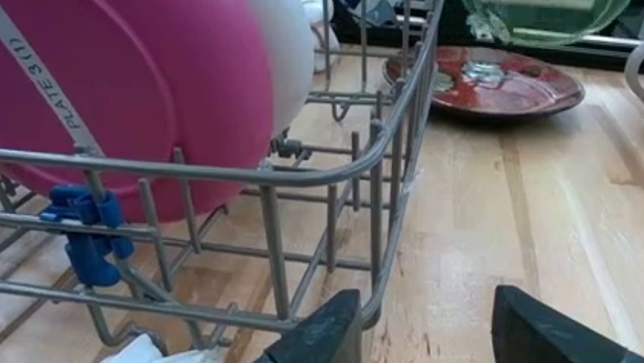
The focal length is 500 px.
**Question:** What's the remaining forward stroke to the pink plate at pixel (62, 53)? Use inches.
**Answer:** 4.6

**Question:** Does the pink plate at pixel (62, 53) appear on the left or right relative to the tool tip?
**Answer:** left

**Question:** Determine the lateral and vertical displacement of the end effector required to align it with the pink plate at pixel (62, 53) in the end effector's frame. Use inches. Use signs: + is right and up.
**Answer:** -5.5, 2.1

